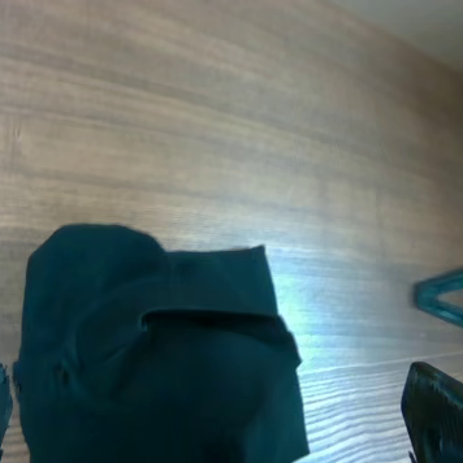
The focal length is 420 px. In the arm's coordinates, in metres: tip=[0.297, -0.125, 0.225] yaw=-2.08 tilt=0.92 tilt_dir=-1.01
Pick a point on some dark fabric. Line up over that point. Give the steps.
Dark fabric: at (159, 362)
Where the gripper would land: (25, 373)
Offset right in the image ≈ 0.088 m
Offset up in the image ≈ 0.008 m
Image right, in the arm's axes = (cos(yaw), sin(yaw)) = (cos(-2.08), sin(-2.08)) = (-0.487, -0.873)
Image up, in the arm's axes = (-sin(yaw), cos(yaw)) = (0.873, -0.487)
Move = offset right * image right + offset up * image up = 0.088 * (-0.487, -0.873) + 0.008 * (0.873, -0.487) = (-0.036, -0.081) m
New position = tip + move = (0.297, -0.125) + (-0.036, -0.081) = (0.261, -0.206) m
Distance to move = sqrt((-0.036)^2 + (-0.081)^2) = 0.089 m
Lined up to begin with (within 0.02 m)? 0.089 >= 0.02, so no
